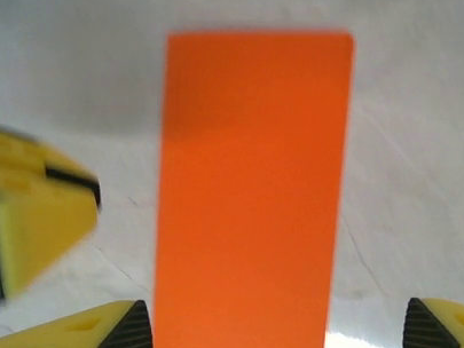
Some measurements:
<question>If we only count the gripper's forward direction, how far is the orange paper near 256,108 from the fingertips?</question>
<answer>126 mm.</answer>
